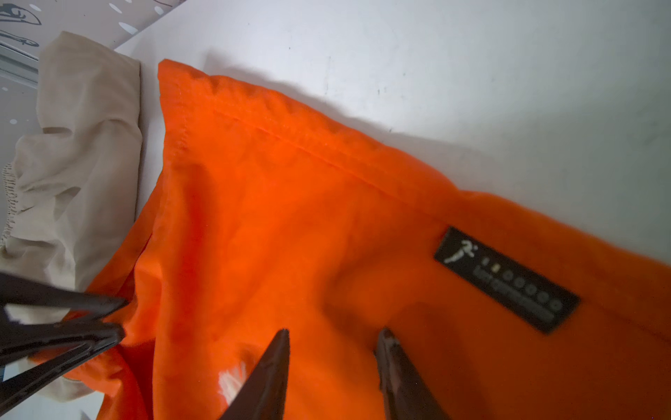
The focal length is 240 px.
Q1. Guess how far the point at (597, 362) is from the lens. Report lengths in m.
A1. ~0.068 m

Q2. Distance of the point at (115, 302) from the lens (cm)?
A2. ~16.3 cm

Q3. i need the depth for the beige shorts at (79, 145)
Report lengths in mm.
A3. ~214 mm

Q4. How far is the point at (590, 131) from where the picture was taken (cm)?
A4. ~7.5 cm

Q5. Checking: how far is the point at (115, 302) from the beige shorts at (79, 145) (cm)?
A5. ~14.8 cm

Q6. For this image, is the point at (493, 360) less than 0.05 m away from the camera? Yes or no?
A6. no

